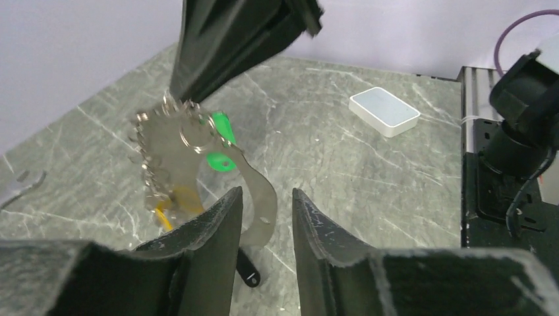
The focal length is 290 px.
would the small white container at 387,113 be more than 2in across
Yes or no?
=> Yes
i need the depth for the small white container at 387,113
Reply in plain English.
=> The image puts the small white container at 387,113 at a depth of 18.3in.
